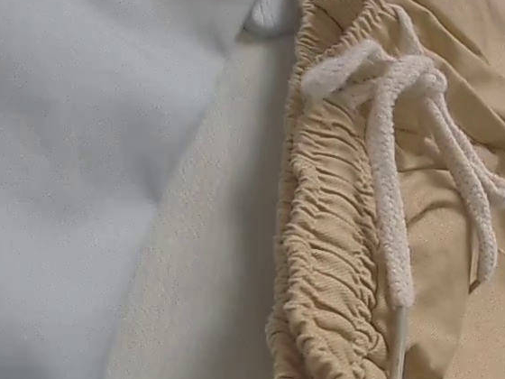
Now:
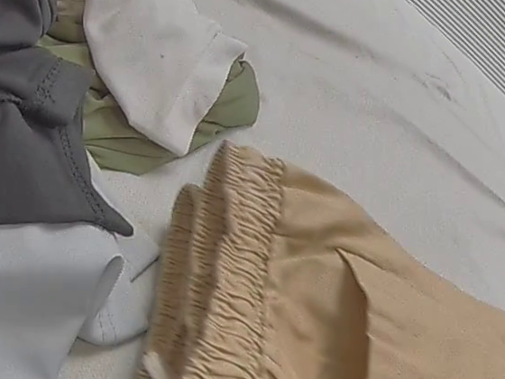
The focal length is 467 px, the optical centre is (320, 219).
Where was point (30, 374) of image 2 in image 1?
[205, 45]
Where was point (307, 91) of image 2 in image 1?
out of view
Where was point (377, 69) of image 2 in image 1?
out of view
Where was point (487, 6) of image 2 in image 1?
out of view
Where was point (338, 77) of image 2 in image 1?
out of view
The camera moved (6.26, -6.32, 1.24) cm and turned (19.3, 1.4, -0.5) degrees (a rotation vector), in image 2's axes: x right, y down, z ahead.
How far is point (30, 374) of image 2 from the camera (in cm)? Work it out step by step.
In image 1: (205, 45)
Lens distortion: too large to triangulate
Estimated depth ~ 14.7 cm
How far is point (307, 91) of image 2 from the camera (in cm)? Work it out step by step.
In image 1: out of view, so can't triangulate
Estimated depth ~ 40.6 cm
